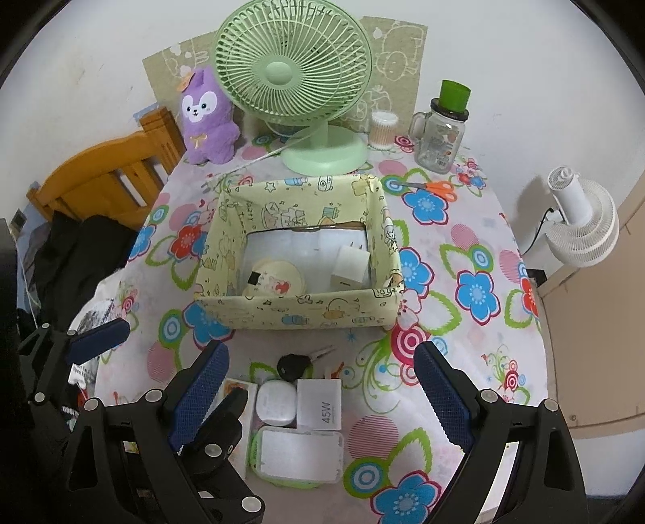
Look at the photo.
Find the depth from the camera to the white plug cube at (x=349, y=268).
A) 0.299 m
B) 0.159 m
A
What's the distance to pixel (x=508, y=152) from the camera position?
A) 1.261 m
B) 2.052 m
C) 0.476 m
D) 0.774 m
C
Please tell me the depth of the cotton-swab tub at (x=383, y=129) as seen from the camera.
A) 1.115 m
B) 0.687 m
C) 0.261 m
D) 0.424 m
D
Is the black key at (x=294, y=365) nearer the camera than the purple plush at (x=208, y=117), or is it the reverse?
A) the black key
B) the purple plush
A
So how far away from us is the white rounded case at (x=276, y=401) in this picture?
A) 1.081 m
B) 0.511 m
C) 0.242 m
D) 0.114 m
C
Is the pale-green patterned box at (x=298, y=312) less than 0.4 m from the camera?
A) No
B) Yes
B
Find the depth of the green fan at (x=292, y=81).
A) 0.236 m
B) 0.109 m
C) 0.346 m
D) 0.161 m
A
